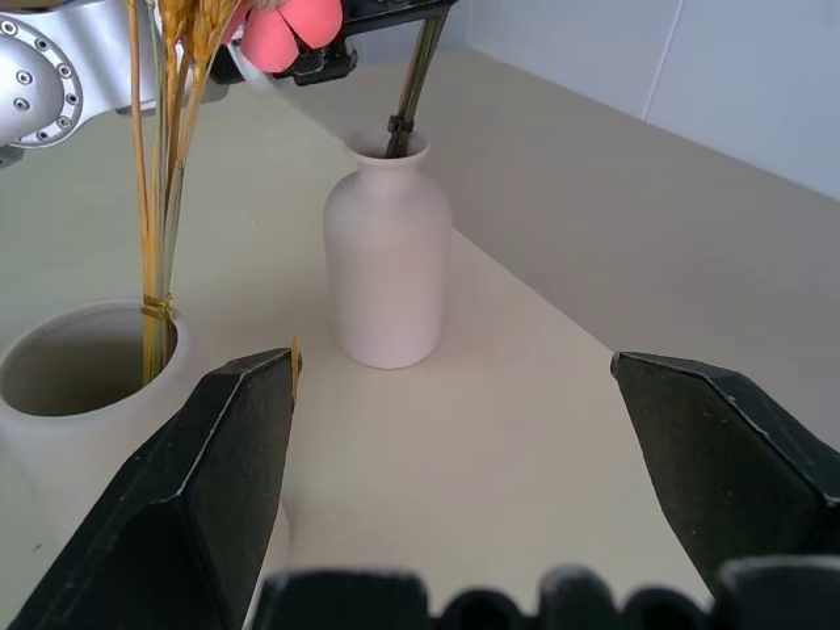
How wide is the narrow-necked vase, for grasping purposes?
Maybe 7.4 centimeters.
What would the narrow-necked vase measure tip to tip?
It comes to about 14.1 centimeters.
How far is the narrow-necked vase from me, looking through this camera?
28.8 centimeters, roughly.
